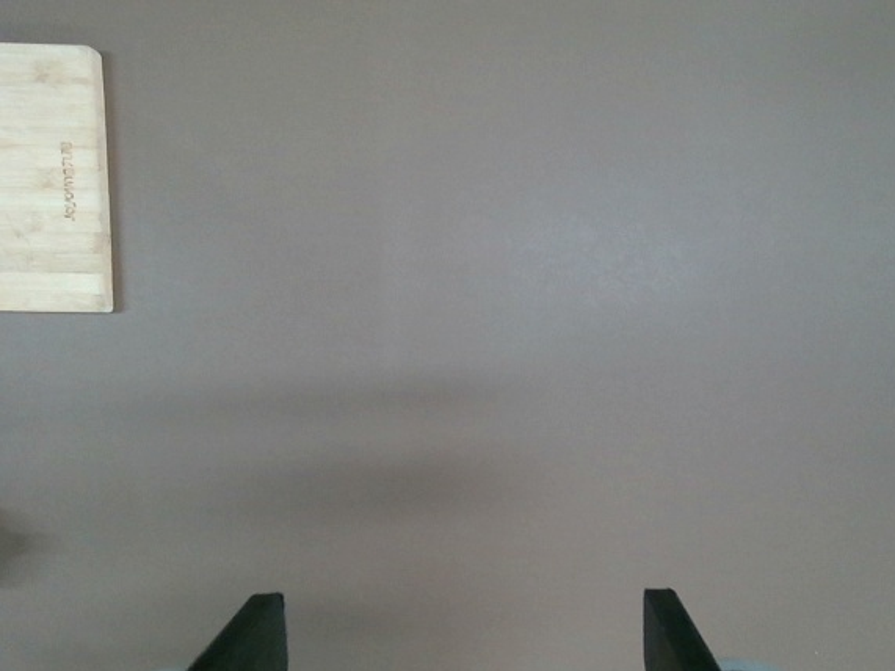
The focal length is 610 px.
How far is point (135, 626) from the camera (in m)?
0.616
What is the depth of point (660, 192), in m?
0.567
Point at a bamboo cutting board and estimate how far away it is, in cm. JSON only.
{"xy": [54, 152], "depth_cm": 55.3}
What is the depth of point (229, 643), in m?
0.122
